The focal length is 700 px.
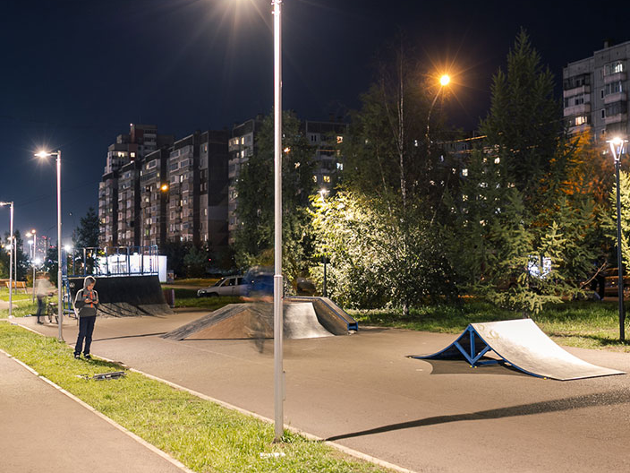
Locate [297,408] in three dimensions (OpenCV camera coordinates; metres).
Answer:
(-0.29, 2.75, 11.35)

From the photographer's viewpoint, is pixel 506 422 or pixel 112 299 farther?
pixel 112 299

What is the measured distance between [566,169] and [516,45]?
17.7ft

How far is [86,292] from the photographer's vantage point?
1745 cm

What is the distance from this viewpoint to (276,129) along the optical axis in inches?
373

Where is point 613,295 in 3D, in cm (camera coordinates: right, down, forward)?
(1717, 335, 4151)

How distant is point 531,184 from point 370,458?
21.2 meters

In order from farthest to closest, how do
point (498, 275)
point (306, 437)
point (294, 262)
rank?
1. point (294, 262)
2. point (498, 275)
3. point (306, 437)

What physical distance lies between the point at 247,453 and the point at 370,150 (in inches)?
1181

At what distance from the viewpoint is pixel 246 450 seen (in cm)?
833

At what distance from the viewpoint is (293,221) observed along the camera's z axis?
157 ft

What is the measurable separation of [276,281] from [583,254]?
20.1m

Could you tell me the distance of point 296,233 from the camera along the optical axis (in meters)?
47.0

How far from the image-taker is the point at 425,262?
29465 millimetres

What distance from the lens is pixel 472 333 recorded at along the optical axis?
16.5 meters

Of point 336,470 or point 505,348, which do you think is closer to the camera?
point 336,470

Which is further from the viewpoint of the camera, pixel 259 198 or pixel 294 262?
pixel 259 198

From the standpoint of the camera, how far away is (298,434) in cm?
920

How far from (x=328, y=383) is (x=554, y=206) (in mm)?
16065

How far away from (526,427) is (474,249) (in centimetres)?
1751

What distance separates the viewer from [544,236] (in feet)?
85.6

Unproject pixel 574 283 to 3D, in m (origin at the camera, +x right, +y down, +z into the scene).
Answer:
(9.83, 1.77, 27.21)

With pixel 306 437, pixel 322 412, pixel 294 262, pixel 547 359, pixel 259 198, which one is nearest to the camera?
pixel 306 437
